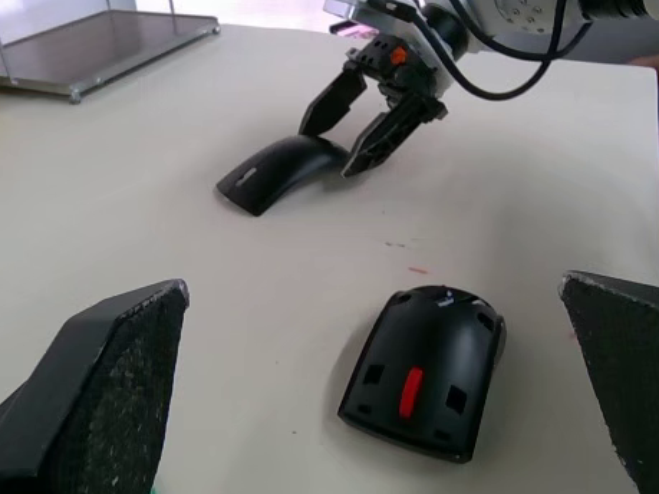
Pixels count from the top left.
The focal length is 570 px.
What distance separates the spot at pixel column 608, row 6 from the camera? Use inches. 14.0 in.
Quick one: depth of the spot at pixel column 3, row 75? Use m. 0.627 m.
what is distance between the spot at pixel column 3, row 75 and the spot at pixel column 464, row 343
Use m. 0.612 m.
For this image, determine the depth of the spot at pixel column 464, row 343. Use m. 0.257 m.
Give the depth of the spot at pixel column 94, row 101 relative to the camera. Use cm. 60.0 cm.
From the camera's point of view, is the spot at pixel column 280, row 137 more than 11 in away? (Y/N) Y.
